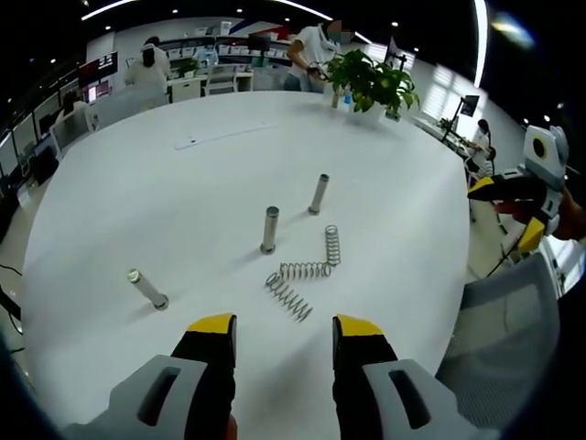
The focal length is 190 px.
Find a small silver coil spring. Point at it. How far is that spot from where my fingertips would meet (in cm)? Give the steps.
Where the fingertips would meet: pixel (293, 319), depth ≈ 11.6 cm
Small silver coil spring: pixel (276, 283), depth ≈ 18.7 cm
Forward = object depth − fingertip depth = 18.7 − 11.6 = 7.1 cm
Right of the fingertips ≈ -1.5 cm
Down from the fingertips ≈ -0.4 cm
Straight-line distance = √(forward² + right² + down²) = √(7.1² + (-1.5)² + (-0.4)²) = 7.3 cm
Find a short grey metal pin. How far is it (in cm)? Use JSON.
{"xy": [267, 247], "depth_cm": 20.4}
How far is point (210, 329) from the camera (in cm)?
7.9
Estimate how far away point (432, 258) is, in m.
0.240
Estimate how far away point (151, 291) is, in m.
0.125
